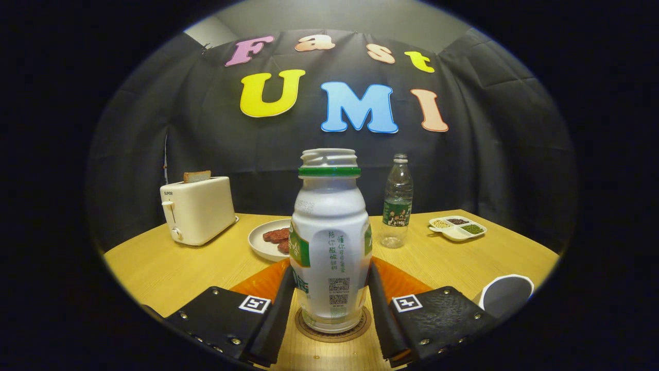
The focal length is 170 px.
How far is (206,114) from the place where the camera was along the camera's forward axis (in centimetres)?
53.7

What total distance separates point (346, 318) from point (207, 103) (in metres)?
0.976

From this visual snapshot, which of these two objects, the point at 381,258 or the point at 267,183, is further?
the point at 267,183

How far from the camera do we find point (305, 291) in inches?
3.81

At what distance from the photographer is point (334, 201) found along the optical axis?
94 millimetres

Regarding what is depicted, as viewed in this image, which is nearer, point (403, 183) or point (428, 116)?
point (403, 183)

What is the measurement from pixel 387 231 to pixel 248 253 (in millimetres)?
275

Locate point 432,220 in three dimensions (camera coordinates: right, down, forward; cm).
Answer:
(28.6, 9.7, 43.5)

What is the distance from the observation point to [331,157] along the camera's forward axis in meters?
0.096

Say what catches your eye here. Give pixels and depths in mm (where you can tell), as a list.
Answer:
- round brown coaster (333,337)
- uncapped white bottle (330,242): 90 mm
- white cup (504,295)

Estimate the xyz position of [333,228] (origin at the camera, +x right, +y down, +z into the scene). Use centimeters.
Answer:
(-0.1, 2.2, 9.0)

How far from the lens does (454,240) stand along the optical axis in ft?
1.026

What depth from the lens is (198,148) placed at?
0.560 meters

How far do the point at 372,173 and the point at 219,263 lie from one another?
622mm

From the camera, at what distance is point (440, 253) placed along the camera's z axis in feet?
0.902

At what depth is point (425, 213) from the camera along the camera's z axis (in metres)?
0.535

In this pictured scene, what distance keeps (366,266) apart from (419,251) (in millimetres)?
256

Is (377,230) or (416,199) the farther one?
(416,199)
